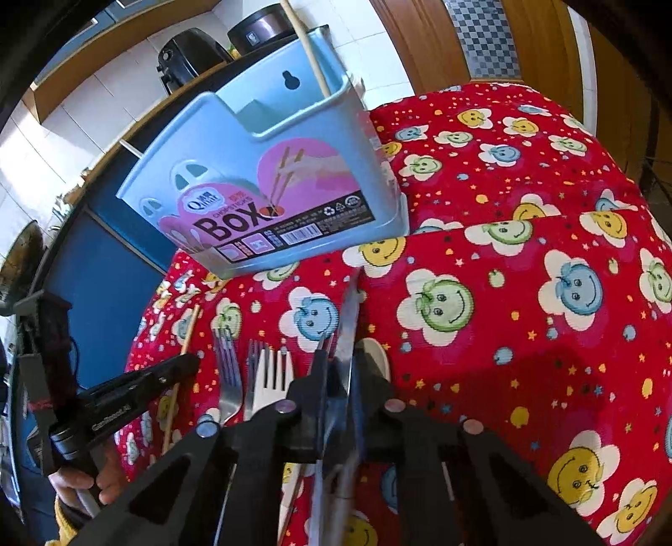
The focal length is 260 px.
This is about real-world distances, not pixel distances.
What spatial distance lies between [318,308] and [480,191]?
5.61 inches

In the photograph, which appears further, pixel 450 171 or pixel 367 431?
pixel 450 171

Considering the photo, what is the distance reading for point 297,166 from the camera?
0.390 feet

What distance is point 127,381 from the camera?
0.550ft

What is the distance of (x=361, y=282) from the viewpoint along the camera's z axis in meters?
0.147

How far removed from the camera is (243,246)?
0.177 meters

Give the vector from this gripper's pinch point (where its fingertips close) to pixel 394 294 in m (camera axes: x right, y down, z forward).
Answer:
(0.029, -0.035, 0.005)

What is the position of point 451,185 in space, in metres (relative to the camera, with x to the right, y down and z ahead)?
(0.088, -0.081, 0.172)

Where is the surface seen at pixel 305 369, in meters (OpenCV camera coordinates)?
(-0.018, 0.045, 0.143)

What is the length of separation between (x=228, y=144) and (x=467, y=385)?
0.526 feet

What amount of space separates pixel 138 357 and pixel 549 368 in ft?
1.276

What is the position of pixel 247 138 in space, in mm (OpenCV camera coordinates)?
(-43, -74, 103)

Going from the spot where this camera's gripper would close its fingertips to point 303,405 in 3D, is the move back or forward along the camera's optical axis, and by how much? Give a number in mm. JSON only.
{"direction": "back", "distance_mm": 46}

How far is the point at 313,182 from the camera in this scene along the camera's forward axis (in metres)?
0.128

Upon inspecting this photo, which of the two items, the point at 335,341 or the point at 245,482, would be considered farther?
the point at 335,341

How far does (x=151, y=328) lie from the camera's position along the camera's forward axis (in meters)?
0.260

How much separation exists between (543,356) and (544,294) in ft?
0.097

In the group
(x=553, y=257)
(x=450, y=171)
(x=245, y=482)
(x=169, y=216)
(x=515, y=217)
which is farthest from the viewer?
(x=450, y=171)

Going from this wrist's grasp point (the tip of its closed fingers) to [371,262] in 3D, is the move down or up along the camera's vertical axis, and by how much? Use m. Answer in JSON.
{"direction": "up", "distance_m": 0.054}

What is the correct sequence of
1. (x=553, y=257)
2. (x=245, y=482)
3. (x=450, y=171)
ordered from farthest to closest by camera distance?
(x=450, y=171), (x=553, y=257), (x=245, y=482)

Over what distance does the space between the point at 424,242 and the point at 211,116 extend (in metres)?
0.130

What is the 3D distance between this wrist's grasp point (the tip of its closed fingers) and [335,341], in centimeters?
1.2

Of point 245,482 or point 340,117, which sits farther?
point 340,117

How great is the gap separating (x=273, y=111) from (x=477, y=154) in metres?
0.167

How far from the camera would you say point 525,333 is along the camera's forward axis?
0.093m

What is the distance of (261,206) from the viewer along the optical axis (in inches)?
5.59

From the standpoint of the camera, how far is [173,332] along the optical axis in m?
0.220
